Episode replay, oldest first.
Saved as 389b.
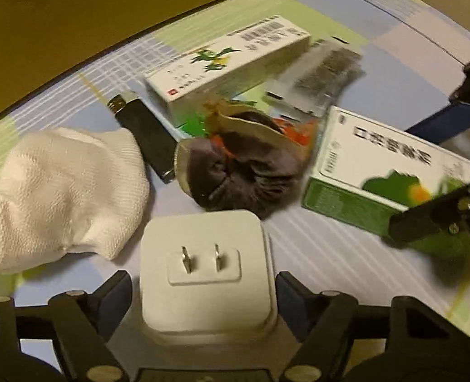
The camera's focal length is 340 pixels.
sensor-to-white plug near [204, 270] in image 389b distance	138 millimeters
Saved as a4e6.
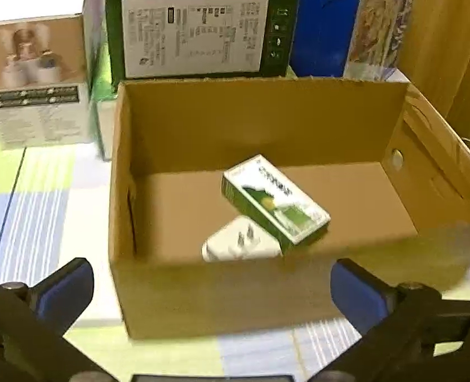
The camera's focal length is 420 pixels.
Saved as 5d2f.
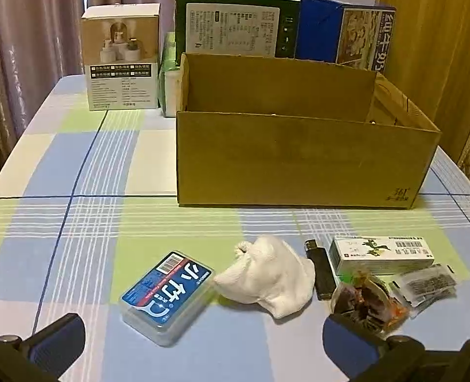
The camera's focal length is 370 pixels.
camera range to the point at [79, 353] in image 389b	64 millimeters
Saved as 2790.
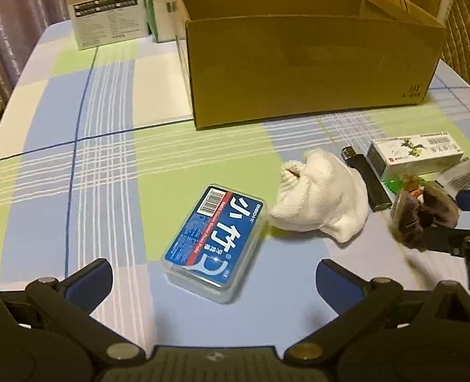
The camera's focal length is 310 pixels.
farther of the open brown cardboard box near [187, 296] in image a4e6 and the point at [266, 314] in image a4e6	The point at [266, 314] in image a4e6
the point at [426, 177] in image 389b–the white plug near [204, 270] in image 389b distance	130 millimeters
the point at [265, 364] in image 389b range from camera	152 millimeters
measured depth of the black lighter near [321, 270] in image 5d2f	383 millimeters
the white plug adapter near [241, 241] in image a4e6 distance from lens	401 millimeters
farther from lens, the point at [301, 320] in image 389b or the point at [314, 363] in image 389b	The point at [301, 320] in image 389b
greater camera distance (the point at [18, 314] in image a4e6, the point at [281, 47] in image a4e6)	The point at [281, 47] in image a4e6
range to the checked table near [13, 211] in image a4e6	428 millimeters
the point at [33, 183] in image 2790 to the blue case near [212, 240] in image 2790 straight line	221 millimeters
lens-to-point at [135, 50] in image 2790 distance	467 millimeters
